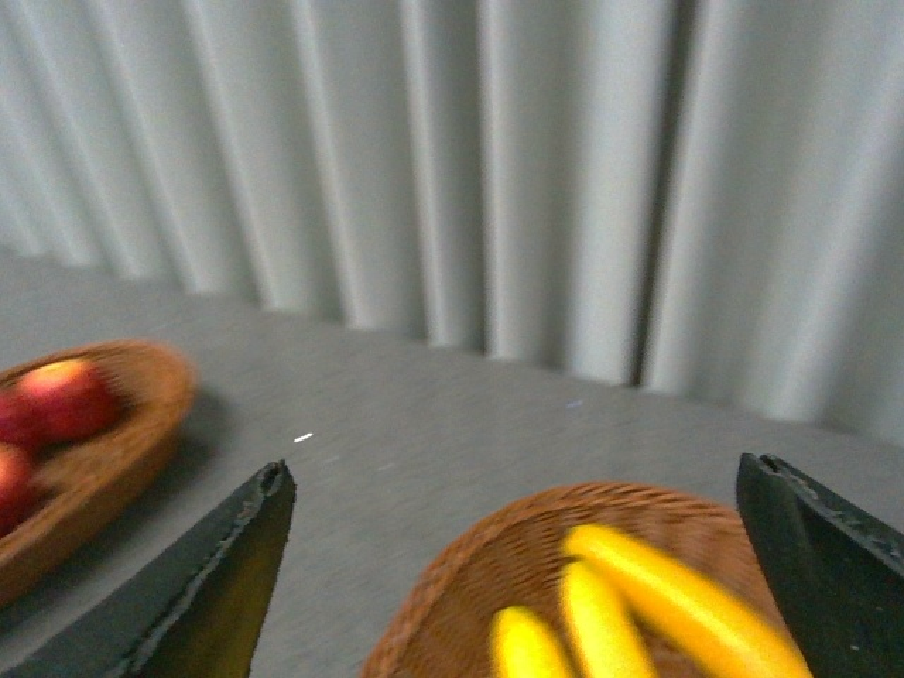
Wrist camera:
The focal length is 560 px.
### What distance separates the banana basket @ (452, 585) from the camera (inches)? Return JSON.
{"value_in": 13}

### Across and up/down, how far is the banana basket @ (452, 585) from where the TCP is pointing (inches)? Return JSON. Count right and down as positive.
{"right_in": 0, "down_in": 9}

